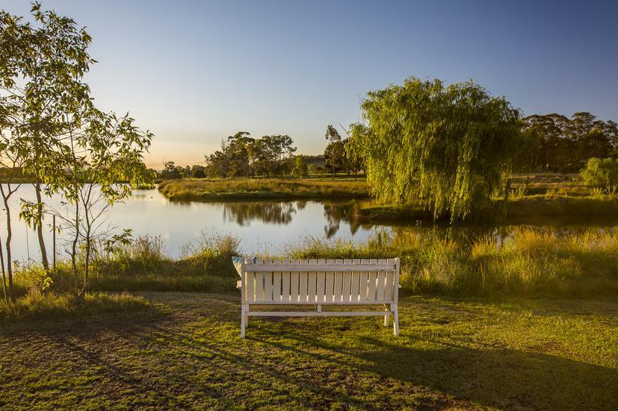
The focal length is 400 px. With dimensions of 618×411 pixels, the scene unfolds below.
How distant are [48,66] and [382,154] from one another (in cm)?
1372

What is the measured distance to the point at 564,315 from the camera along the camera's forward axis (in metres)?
6.22

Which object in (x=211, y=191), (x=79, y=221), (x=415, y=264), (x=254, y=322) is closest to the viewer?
(x=254, y=322)

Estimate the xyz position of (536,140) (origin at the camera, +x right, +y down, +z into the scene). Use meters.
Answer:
(9.43, -2.67, 16.49)

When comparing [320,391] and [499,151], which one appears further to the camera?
[499,151]

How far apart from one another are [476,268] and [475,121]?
30.1 ft

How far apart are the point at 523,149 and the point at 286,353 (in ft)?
50.2

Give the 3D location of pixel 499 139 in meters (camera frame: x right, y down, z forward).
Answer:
(7.84, -2.72, 16.41)

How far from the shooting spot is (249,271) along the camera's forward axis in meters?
5.23

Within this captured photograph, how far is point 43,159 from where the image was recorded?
19.2 feet

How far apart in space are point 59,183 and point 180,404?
14.0 feet

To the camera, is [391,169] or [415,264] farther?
[391,169]

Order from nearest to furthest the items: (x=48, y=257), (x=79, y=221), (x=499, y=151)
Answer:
1. (x=79, y=221)
2. (x=48, y=257)
3. (x=499, y=151)

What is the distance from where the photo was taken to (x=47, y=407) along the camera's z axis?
349cm

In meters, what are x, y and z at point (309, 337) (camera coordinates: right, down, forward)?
(0.01, 1.76, 5.26)

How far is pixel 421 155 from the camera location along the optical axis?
16.7 meters

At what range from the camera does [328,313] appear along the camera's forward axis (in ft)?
17.0

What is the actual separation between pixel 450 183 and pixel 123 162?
1383cm

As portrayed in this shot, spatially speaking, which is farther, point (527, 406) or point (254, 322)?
point (254, 322)

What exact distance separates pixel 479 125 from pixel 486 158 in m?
1.39

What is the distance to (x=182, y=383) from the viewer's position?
3.92m

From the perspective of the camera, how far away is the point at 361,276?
5363mm

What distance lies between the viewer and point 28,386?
3889mm
